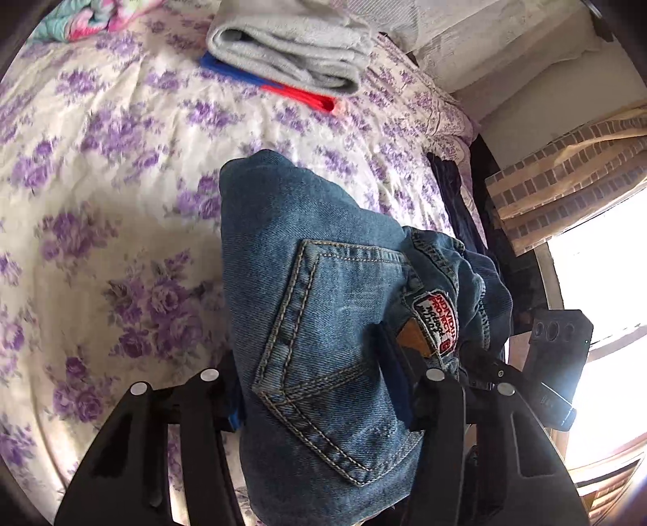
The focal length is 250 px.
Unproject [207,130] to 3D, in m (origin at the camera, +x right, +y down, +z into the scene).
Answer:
(-0.106, -0.126, 0.190)

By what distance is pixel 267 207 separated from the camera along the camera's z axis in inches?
3.82

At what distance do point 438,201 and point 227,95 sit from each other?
0.45 meters

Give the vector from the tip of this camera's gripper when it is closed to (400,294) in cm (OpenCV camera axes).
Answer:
(4.5, -1.8, 0.6)

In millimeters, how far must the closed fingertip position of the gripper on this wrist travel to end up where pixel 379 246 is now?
56

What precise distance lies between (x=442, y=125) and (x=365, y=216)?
0.72 m

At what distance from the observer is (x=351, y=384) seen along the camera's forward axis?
0.311 ft

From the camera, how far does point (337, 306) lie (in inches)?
4.06

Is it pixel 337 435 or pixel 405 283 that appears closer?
pixel 337 435

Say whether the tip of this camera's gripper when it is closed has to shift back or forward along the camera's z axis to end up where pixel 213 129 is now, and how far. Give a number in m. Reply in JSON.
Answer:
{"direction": "forward", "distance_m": 0.064}

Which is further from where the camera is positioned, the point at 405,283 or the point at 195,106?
the point at 195,106

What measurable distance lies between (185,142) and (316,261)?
0.558 ft

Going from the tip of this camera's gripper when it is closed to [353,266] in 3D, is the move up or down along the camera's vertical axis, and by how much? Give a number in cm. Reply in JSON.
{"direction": "up", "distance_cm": 3.4}

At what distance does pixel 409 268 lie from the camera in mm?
149

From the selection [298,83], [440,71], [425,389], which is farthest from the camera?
[440,71]

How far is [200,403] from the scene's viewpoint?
2.47 inches

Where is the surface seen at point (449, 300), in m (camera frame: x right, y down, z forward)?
(0.078, 0.021, 0.137)

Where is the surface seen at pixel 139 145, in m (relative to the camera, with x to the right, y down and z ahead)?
(-0.146, -0.097, 0.143)

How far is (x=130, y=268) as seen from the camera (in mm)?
124

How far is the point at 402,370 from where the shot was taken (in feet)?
0.27

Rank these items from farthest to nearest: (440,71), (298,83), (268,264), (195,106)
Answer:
(440,71) → (298,83) → (195,106) → (268,264)

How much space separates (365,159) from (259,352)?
334 mm

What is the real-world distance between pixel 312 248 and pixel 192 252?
0.10m

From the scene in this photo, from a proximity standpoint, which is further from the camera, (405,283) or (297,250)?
(405,283)

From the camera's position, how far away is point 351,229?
4.77 inches

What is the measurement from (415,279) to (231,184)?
0.379 ft

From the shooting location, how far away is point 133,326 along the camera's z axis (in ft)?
0.38
